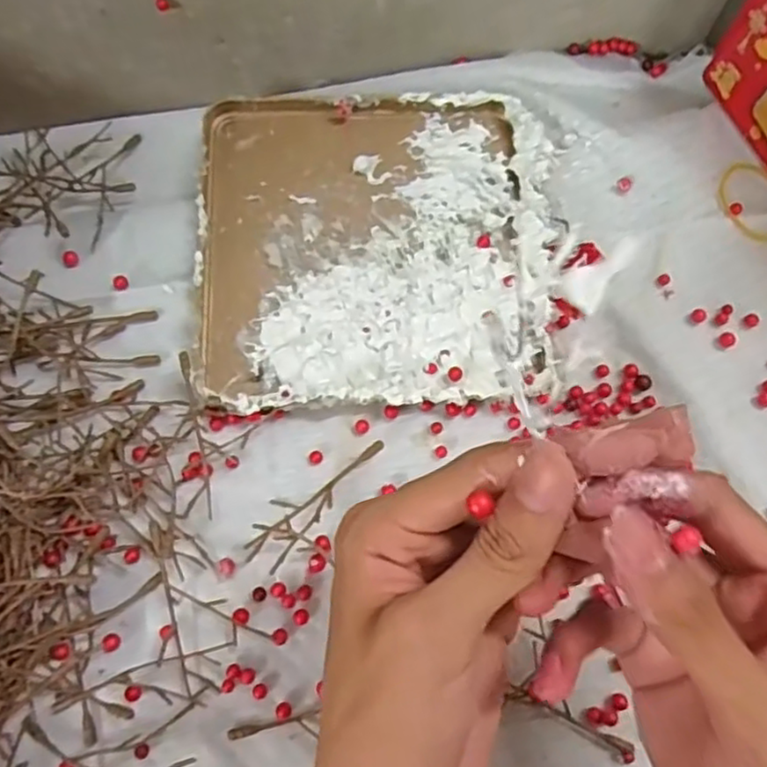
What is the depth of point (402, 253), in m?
0.371
